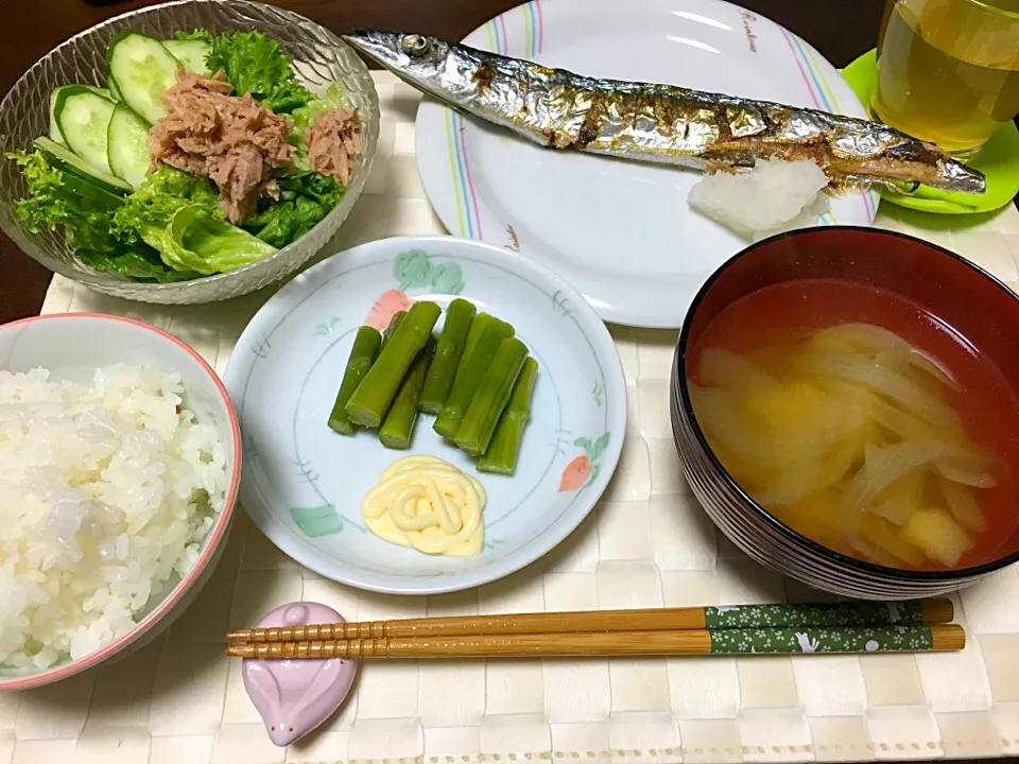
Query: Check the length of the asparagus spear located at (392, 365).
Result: 5.0 centimeters
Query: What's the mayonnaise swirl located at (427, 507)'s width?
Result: 4.0 centimeters
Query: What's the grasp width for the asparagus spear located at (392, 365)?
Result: 1.1 centimeters
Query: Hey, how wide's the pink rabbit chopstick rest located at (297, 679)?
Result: 3.2 centimeters
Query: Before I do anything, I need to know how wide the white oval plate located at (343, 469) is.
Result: 13.3 centimeters
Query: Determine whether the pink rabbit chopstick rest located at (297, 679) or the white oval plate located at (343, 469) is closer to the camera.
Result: the pink rabbit chopstick rest
